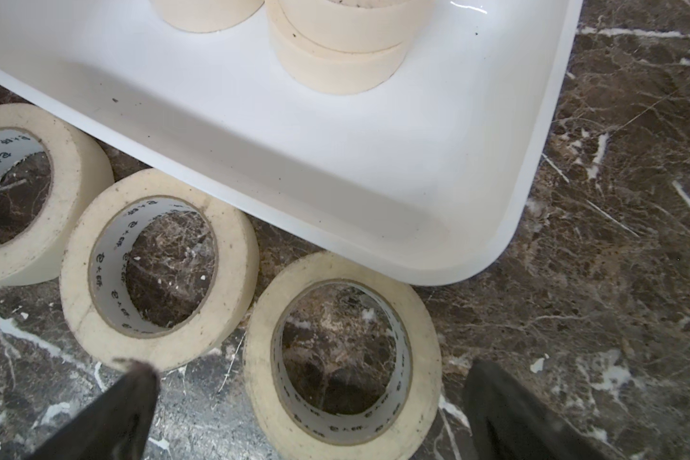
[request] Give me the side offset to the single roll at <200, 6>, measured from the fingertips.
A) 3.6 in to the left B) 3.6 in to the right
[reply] A)
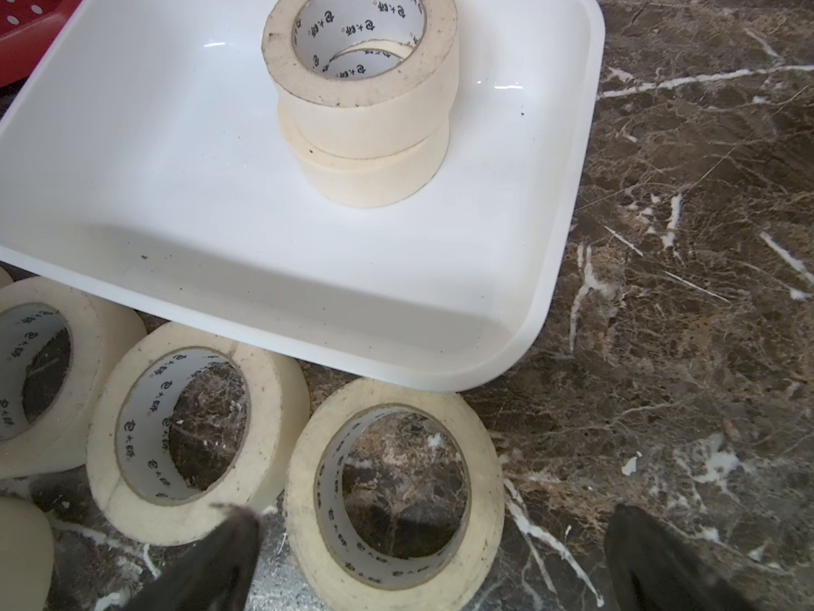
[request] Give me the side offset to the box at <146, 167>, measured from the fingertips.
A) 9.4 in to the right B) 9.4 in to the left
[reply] B)
